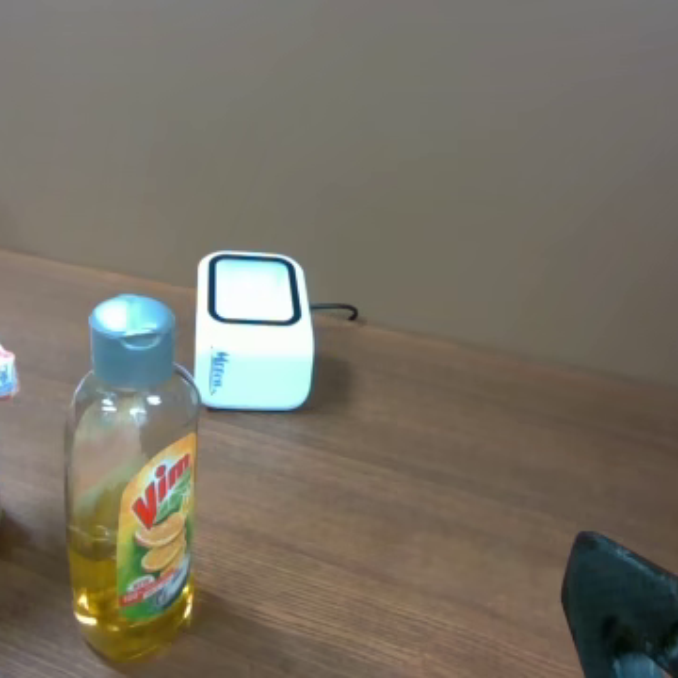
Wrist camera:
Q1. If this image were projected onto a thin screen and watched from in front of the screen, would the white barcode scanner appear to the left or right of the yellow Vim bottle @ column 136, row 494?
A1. right

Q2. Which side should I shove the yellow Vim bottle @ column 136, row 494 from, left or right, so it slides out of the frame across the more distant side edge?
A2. left

